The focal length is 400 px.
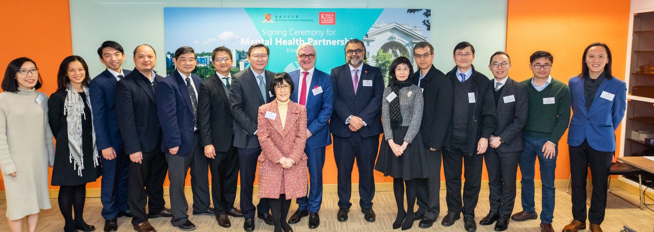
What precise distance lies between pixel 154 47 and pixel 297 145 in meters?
2.31

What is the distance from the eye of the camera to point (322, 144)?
3717 millimetres

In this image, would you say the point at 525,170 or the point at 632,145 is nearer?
the point at 525,170

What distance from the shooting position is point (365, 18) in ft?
15.2

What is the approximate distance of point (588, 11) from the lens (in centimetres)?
481

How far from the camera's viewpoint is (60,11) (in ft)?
14.4

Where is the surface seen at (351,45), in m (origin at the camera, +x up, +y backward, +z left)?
(0.66, -3.74, -0.23)

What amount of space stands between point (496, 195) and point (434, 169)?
705mm

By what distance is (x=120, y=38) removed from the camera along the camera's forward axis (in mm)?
4512

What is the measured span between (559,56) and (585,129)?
171 cm

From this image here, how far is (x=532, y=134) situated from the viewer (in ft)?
12.0

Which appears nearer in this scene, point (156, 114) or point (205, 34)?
point (156, 114)

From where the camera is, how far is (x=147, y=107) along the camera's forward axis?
11.3 feet

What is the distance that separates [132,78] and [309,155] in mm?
1690

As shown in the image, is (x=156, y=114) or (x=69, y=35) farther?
(x=69, y=35)

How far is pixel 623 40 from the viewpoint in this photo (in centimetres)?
490

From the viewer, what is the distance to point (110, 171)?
3680 millimetres

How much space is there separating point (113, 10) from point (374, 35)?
9.78 feet

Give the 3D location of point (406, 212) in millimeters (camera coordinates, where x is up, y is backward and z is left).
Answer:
(-940, -3914, -780)

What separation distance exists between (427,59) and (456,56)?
0.28 m

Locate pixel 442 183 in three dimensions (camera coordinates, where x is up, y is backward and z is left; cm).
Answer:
(-86, -511, -147)
